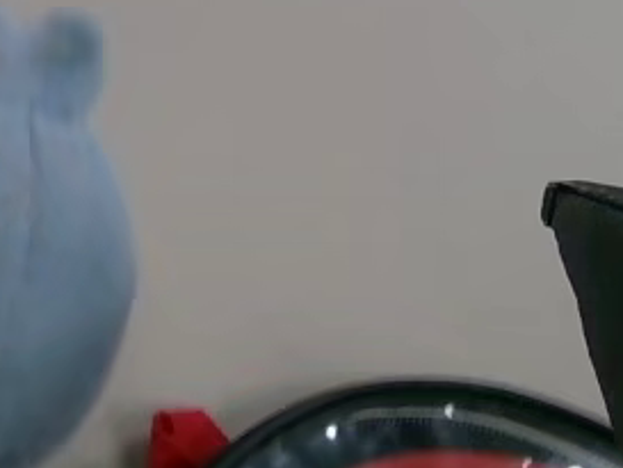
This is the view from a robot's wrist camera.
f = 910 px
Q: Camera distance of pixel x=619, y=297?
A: Approximately 9.8 centimeters
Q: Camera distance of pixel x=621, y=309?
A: Approximately 9.8 centimeters
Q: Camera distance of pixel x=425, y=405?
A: Approximately 20.6 centimeters
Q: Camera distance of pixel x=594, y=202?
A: Approximately 10.4 centimeters
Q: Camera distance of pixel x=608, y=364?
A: Approximately 10.1 centimeters
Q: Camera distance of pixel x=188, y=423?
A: Approximately 18.6 centimeters
